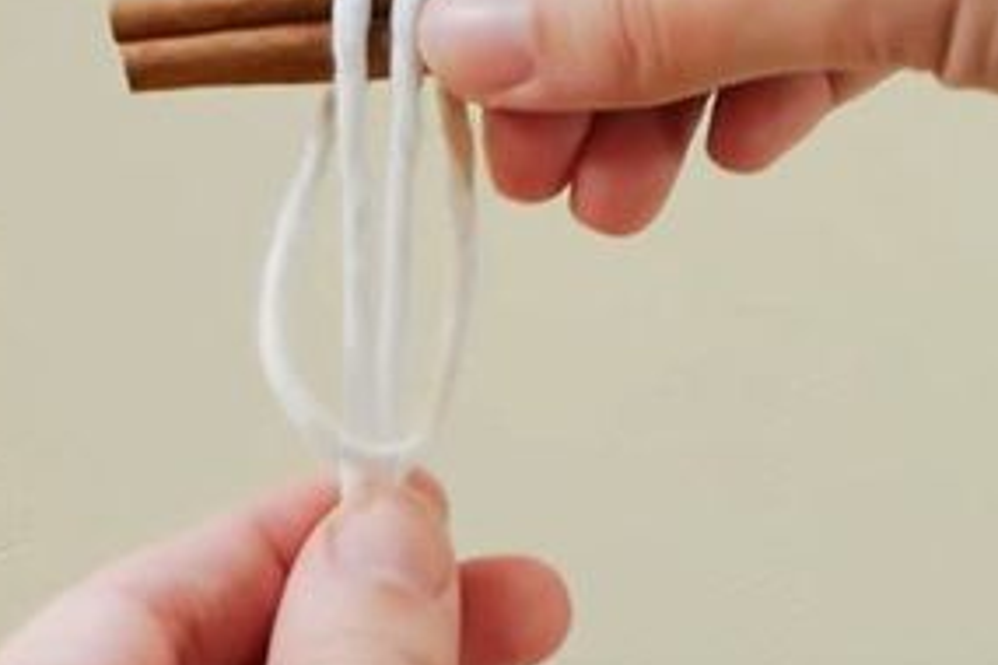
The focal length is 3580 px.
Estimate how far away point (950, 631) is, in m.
0.557
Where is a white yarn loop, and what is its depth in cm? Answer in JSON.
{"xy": [372, 232], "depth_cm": 47.8}
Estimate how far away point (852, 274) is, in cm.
58.7
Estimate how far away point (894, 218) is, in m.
0.594
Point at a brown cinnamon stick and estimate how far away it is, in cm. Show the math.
Position in the image: (236, 33)
Opposite edges: (117, 43), (386, 22)
Size in the image = √((386 − 117)² + (43 − 22)²) = 270 px
Real size ≈ 3.5 cm
Depth = focal length × real size ÷ size in the image = 3580 × 3.5 ÷ 270 = 46.4 cm
